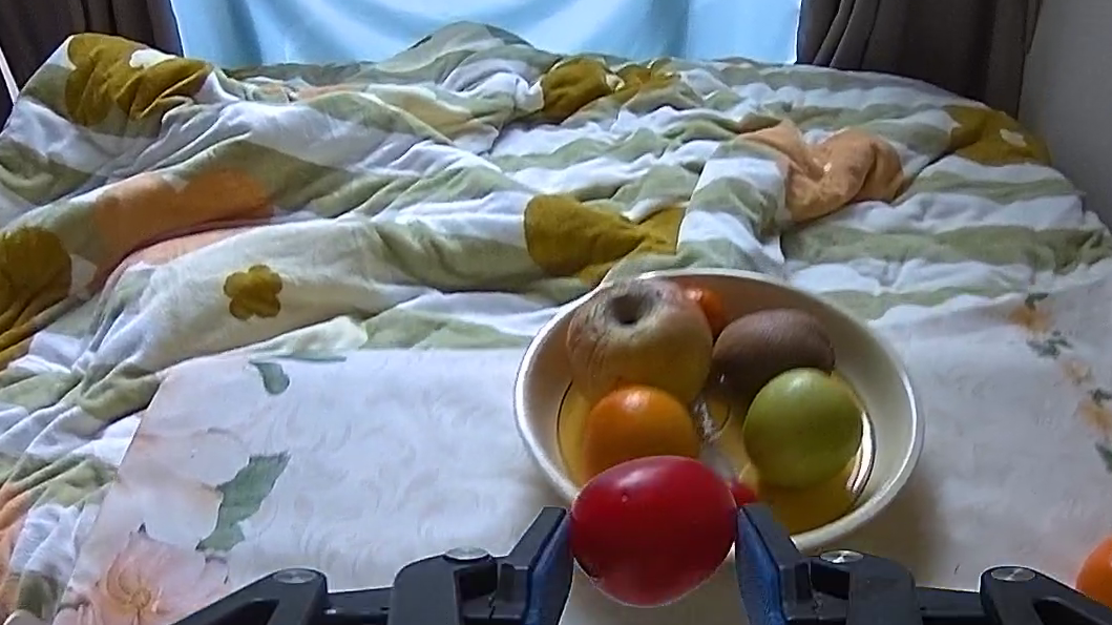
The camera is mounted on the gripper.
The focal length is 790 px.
Please work out how wide the red tomato at column 652, row 526 is. In centimeters, please. Just the number.
3.1
In the actual world, the bowl at column 867, row 366 is how far from the kiwi at column 774, row 341? In centimeters, please. Just the number.
5.9
Of the striped blanket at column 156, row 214 and the kiwi, which has the smaller depth?
kiwi
